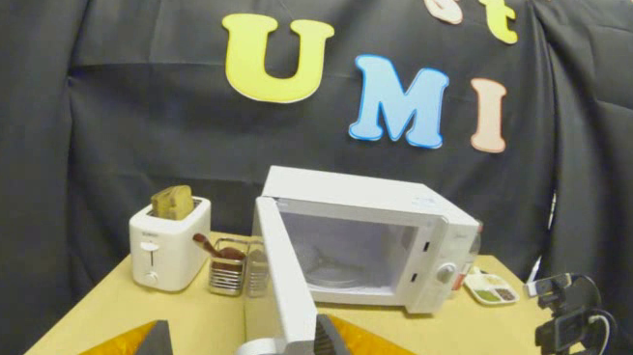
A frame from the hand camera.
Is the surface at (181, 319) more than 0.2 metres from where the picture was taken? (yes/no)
yes
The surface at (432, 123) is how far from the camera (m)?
1.071
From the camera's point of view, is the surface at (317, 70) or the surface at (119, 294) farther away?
surface at (317, 70)
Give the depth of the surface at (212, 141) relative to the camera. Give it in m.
0.902
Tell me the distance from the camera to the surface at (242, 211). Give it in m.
0.963
